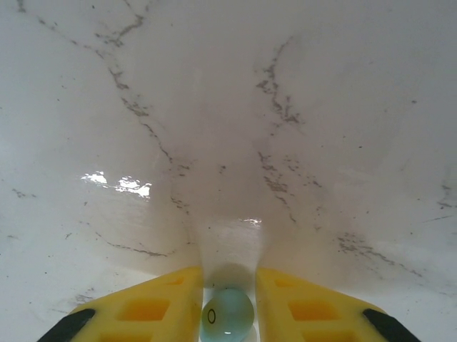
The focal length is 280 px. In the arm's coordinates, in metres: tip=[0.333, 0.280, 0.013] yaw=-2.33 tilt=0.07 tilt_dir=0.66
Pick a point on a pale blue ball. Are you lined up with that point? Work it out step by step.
Pale blue ball: at (227, 313)
Spot straight below the gripper: (232, 276)
Error right in the image ≈ -0.001 m
Error up in the image ≈ -0.002 m
Image right, in the arm's axes = (cos(yaw), sin(yaw)) = (cos(-2.33), sin(-2.33)) = (-0.688, -0.725)
Image up, in the arm's axes = (-sin(yaw), cos(yaw)) = (0.725, -0.688)
Move = error right × image right + error up × image up = -0.001 × (-0.688, -0.725) + (-0.002) × (0.725, -0.688) = (-0.001, 0.002) m
New position = tip + move = (0.333, 0.280) + (-0.001, 0.002) = (0.332, 0.282) m
Distance to move = √((-0.001)² + 0.002²) = 0.002 m
Lined up (within 0.02 m)? 0.002 < 0.02, so yes
